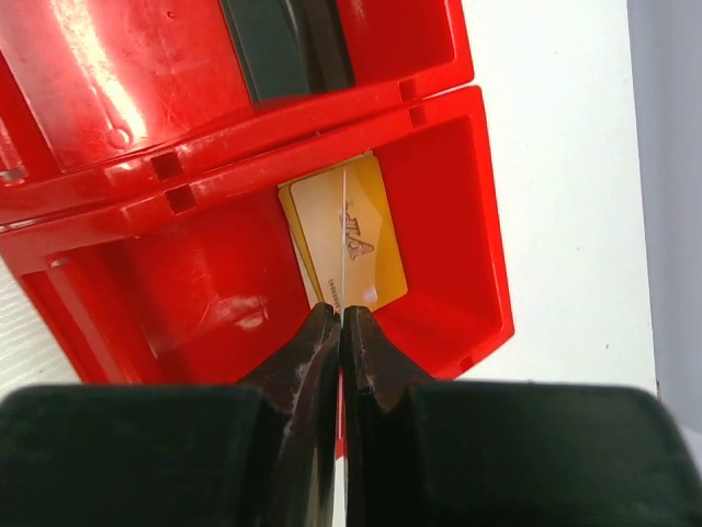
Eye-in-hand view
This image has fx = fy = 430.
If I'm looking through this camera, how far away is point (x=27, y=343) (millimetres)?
I'd estimate 178 mm.

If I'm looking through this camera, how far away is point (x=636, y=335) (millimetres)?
I'd estimate 432 mm.

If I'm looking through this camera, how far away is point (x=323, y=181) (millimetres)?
I'd estimate 218 mm.

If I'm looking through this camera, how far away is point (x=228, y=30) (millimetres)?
I'd estimate 189 mm.

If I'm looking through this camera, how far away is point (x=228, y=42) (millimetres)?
I'd estimate 190 mm.

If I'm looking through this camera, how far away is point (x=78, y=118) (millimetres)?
I'd estimate 168 mm.

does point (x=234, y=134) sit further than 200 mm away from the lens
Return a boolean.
False

